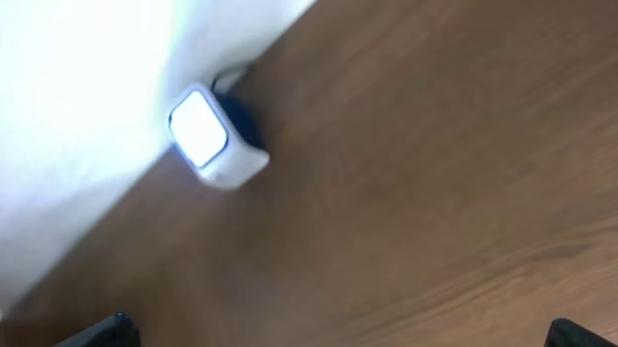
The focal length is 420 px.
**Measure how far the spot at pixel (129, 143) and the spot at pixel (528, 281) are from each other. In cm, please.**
59.3 centimeters.

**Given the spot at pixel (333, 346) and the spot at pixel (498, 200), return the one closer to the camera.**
The spot at pixel (498, 200).

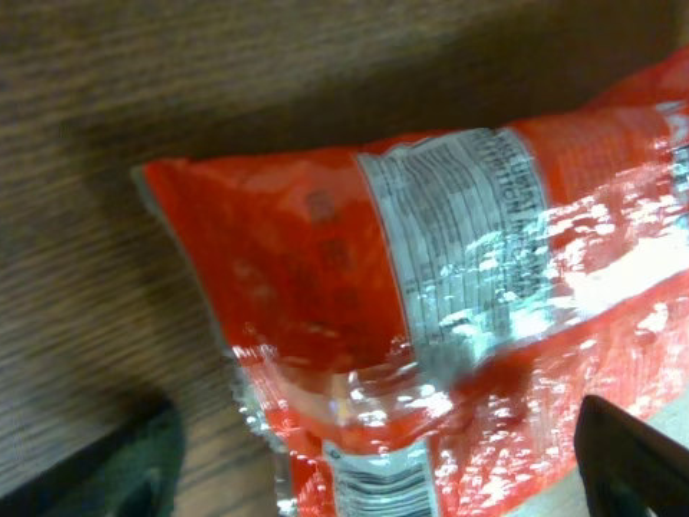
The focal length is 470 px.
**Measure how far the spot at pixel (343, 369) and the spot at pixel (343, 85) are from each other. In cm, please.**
5.7 centimeters.

